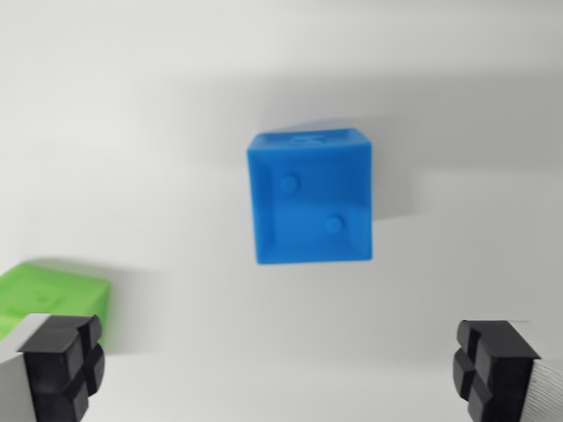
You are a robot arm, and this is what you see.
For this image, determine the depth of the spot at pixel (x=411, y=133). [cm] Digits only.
24.0
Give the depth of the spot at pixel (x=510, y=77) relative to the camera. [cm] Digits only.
23.3
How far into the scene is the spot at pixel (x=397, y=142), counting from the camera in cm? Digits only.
24.1
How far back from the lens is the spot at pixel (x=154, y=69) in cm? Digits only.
23.1
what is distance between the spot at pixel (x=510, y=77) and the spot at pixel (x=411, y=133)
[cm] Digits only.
5.7
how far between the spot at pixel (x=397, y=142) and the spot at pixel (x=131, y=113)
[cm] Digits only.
14.3
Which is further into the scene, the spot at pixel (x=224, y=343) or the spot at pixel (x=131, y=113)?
spot at pixel (x=224, y=343)
